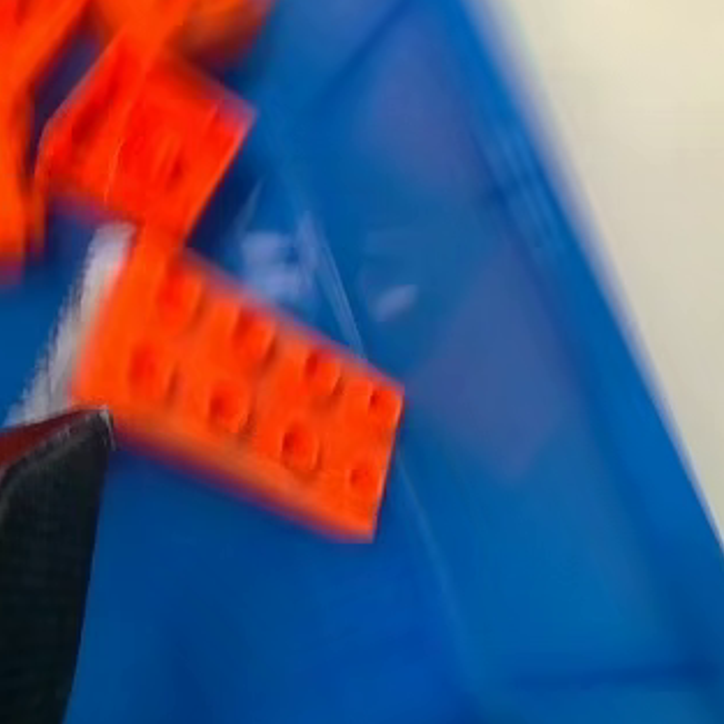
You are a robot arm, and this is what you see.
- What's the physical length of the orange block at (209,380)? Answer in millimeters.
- 60 millimeters
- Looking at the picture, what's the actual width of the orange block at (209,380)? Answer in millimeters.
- 31 millimeters
